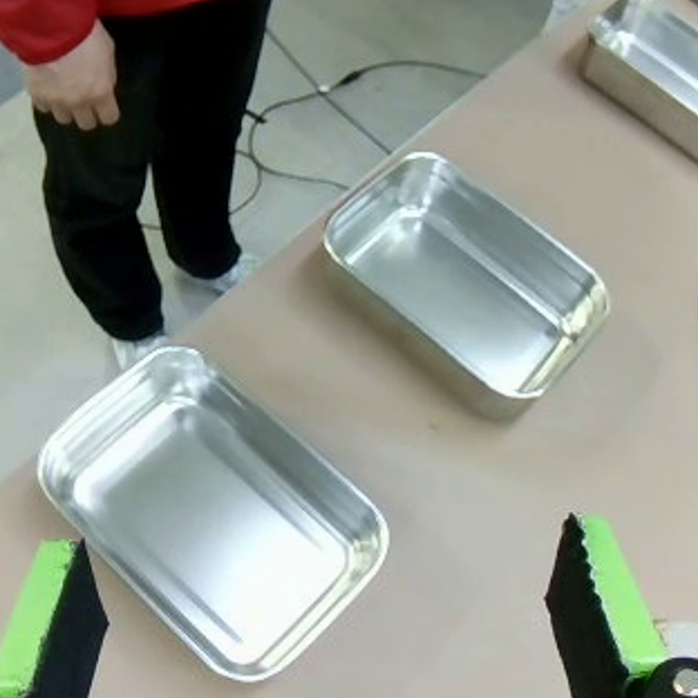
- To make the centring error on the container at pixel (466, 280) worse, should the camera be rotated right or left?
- Left
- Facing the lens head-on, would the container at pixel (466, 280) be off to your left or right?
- Left
